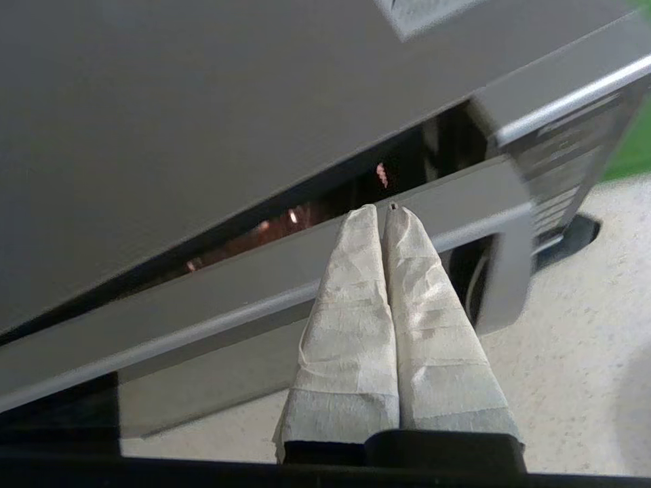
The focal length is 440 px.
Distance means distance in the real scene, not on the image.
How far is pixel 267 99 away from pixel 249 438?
373 mm

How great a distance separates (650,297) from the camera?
417mm

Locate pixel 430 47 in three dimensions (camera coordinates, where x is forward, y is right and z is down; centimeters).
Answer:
(23.1, 5.6, -10.5)

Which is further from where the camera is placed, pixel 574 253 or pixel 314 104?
pixel 574 253

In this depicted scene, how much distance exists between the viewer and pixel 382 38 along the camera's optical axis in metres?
0.243

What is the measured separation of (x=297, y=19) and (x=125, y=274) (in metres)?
0.182

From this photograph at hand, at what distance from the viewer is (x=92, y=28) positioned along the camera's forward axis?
330 millimetres

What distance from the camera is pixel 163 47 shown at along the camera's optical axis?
295 mm

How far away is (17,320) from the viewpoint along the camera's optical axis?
24.3 cm

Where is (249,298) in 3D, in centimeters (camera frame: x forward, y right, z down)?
(21.2, -3.6, 2.6)

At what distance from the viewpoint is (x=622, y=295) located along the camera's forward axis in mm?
424

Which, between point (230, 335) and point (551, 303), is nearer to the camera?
point (230, 335)

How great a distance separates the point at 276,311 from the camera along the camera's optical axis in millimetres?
216

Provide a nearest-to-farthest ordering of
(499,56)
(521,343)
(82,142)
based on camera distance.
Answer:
(499,56)
(82,142)
(521,343)

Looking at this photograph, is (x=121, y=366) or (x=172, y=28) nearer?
(x=121, y=366)

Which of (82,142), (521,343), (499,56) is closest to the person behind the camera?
(499,56)

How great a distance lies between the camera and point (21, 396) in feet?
0.767

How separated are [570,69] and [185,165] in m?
0.206

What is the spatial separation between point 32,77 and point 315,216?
0.841 feet

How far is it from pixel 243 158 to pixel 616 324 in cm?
39.5

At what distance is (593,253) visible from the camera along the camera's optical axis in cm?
44.5

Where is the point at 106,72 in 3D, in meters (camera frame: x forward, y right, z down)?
(0.303, -0.151, -0.118)

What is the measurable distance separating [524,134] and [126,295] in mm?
224
